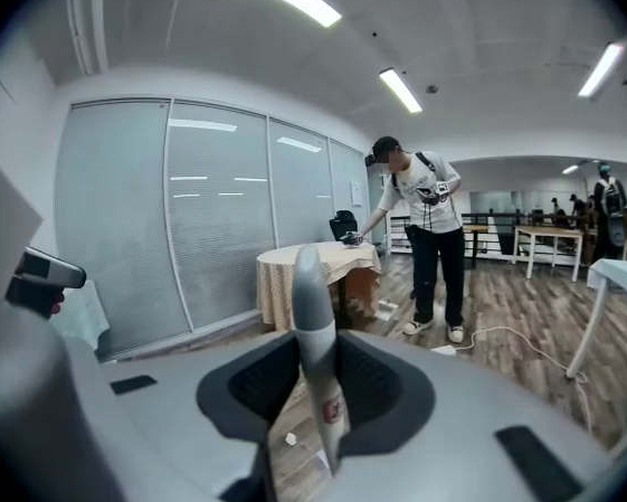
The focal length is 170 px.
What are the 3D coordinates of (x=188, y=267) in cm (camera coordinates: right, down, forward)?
(-115.5, 15.8, 136.3)

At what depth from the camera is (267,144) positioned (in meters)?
1.795

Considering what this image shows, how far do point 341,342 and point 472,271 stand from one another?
346.7 centimetres

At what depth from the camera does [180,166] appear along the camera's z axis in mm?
1225

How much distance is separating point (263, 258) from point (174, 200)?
993mm

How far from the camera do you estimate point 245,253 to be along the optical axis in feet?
5.697

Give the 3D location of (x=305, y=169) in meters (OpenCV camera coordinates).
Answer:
(-0.115, -1.140, 2.214)

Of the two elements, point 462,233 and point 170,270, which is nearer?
point 462,233

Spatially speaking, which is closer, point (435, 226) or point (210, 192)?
point (435, 226)

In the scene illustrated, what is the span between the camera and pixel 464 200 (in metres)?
3.318

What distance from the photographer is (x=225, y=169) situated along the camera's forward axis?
1513 millimetres

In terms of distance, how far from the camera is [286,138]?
1963 mm

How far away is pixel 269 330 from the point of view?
5.046 ft

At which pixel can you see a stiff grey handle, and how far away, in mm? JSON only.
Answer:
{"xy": [310, 327], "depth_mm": 88}

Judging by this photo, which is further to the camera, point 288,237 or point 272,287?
point 288,237

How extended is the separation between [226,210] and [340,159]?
212.1cm

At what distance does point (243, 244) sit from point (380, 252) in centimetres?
335.5

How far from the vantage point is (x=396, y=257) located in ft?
12.507
